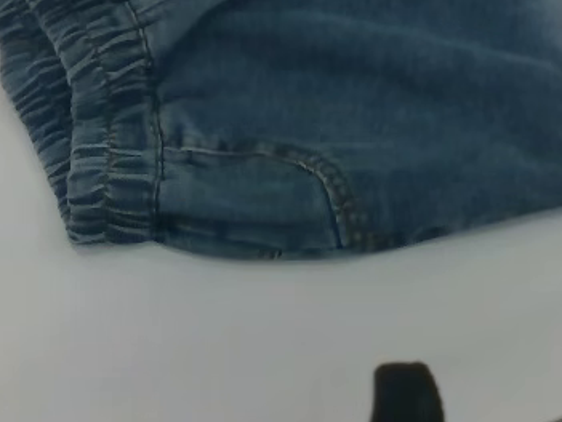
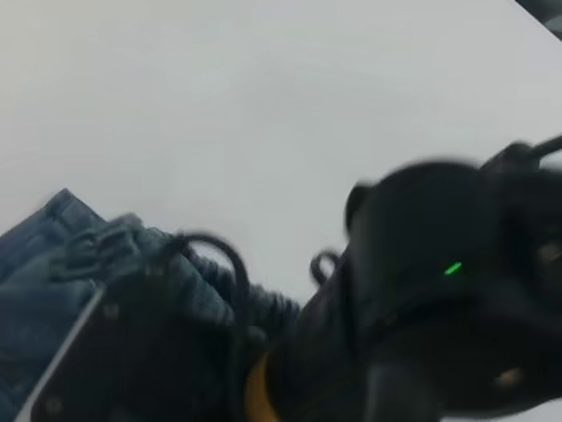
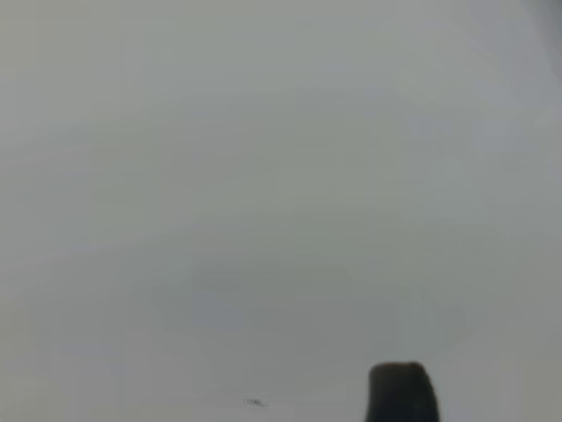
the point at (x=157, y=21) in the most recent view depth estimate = 0.513 m
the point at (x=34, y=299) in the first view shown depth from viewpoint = 0.469 m
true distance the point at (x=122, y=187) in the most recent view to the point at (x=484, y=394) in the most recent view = 0.193 m
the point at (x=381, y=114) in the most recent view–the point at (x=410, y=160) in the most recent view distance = 0.028 m
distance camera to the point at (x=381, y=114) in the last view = 0.484 m
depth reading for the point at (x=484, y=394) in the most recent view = 0.417 m
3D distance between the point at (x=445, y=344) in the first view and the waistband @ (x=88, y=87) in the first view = 0.213 m
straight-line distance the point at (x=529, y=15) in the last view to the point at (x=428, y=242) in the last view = 0.136 m
